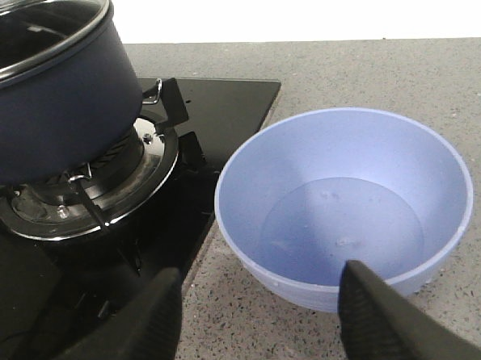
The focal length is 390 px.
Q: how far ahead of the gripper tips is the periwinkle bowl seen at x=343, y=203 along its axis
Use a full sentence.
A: For the fingertips to be even with the periwinkle bowl seen at x=343, y=203, the arm must advance 17.6 cm.
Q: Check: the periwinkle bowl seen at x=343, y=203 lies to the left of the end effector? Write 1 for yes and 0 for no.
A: 0
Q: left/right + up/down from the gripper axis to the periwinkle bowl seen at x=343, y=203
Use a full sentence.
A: Aligning the claw with the periwinkle bowl seen at x=343, y=203 in gripper coordinates takes 6.4 cm right and 4.7 cm down.
